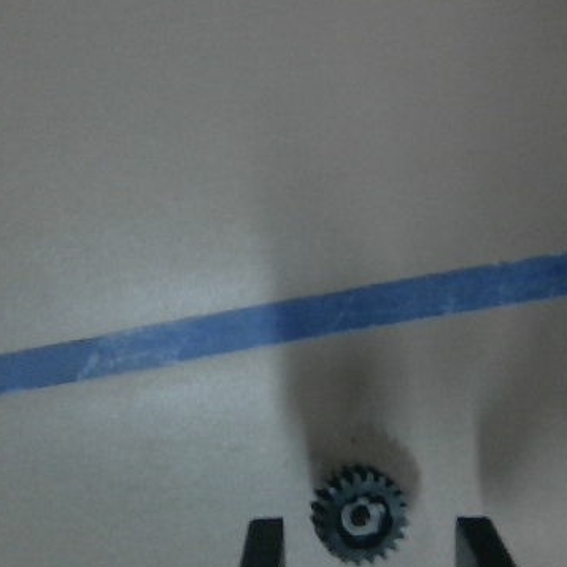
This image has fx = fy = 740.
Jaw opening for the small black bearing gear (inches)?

0.9 in

